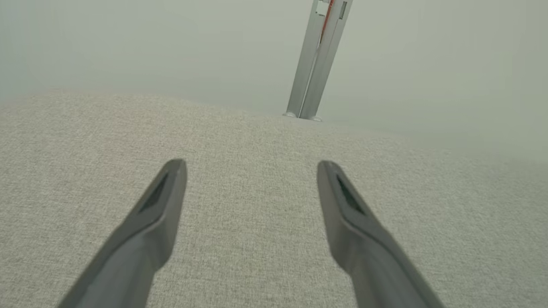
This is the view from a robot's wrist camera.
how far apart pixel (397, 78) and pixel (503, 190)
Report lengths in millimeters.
approximately 415 millimeters
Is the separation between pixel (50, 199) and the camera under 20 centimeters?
no
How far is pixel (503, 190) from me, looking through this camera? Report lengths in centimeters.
approximately 40.1 centimeters
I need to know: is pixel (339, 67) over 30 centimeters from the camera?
yes
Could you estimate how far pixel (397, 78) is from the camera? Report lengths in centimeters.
approximately 75.7 centimeters
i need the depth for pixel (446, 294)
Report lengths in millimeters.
approximately 250 millimeters
